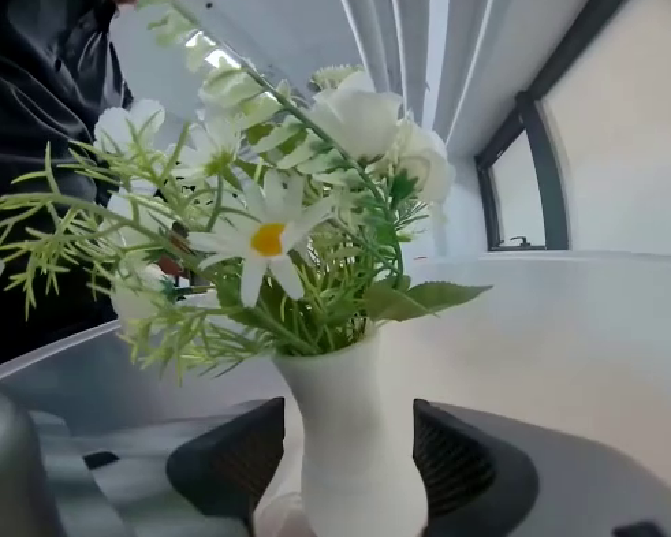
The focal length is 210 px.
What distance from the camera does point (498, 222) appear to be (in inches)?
57.73

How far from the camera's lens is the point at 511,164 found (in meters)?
1.078

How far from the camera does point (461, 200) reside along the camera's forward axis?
5.423 feet

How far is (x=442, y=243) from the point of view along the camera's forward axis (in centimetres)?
220.8

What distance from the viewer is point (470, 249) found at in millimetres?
1650

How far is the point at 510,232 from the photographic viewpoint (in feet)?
4.291

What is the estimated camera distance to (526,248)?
3.535 feet

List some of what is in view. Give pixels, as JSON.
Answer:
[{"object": "slim white vase", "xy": [351, 411]}]
